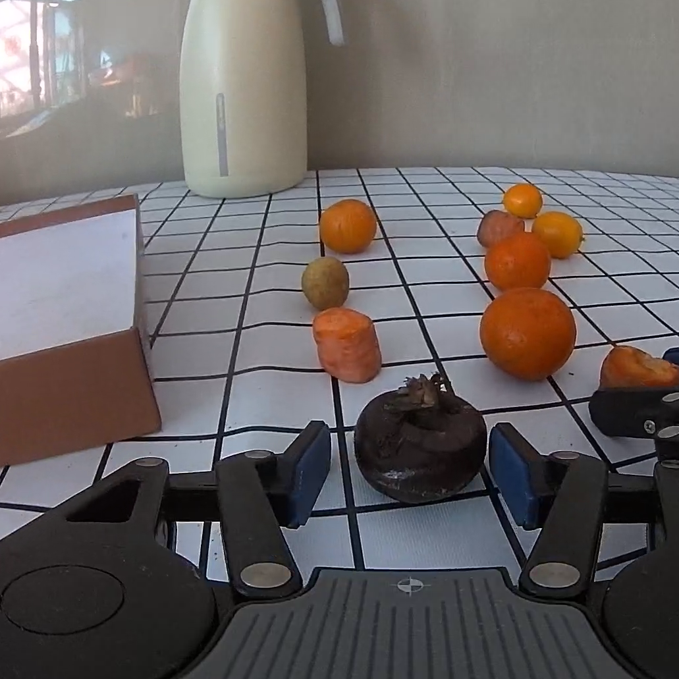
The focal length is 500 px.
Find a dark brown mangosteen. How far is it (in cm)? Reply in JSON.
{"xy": [420, 445], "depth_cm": 14.0}
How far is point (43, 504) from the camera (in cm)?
13.1
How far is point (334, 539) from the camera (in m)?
0.138
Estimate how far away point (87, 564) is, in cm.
5.4
